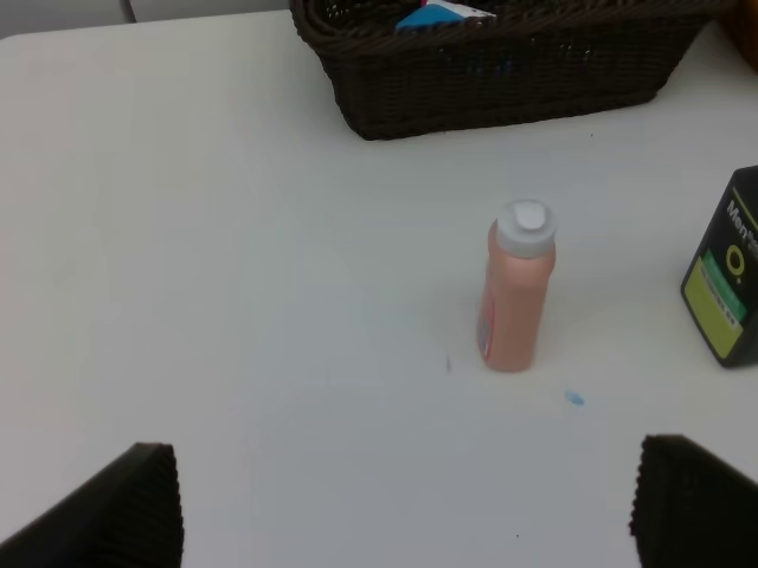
1. How far must the arm move sideways so the gripper is aligned with the pink bottle near x=520, y=288?
2.6 inches to the right
2. How far forward is the dark basket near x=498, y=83, measured from the fingertips along where the gripper points?
16.6 inches
3. Gripper vs the dark basket in the camera picture: move up or move down to point straight at it?
up
4. Tell me the distance from the viewpoint to the black bottle near x=728, y=285.
15.4 inches
